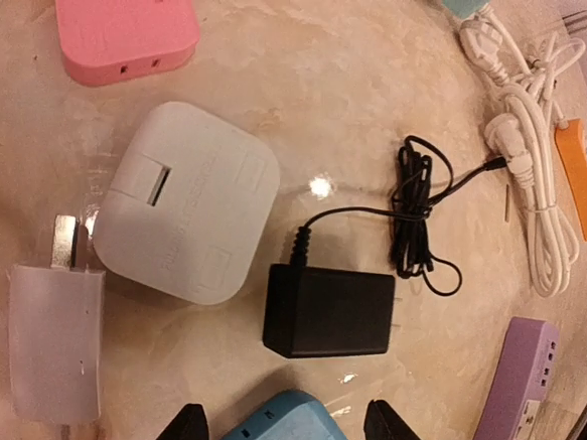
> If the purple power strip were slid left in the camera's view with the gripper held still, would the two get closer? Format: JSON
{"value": "yes"}
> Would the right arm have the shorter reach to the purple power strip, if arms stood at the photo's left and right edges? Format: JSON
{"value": "yes"}
